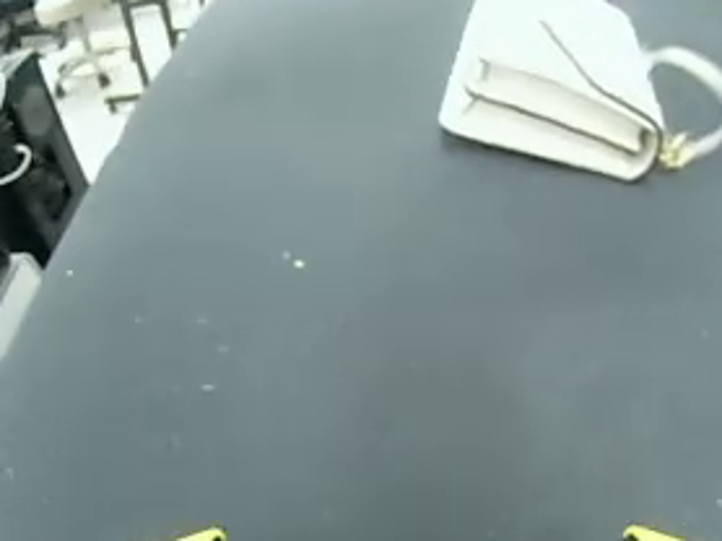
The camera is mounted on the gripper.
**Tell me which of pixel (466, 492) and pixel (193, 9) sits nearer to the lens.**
Pixel (466, 492)

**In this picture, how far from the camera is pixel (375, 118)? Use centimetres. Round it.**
Around 37 centimetres

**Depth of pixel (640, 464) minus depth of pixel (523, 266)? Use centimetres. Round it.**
Around -8 centimetres

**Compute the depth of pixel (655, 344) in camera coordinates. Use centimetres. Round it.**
Around 24 centimetres

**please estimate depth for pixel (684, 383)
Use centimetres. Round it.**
Around 23 centimetres

